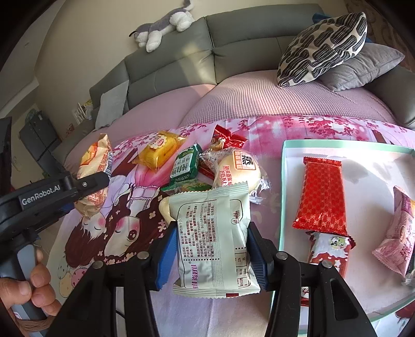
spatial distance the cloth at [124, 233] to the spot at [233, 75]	90 centimetres
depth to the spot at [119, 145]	48 centimetres
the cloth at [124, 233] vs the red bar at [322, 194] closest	the red bar
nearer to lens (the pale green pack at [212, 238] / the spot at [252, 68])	the pale green pack at [212, 238]
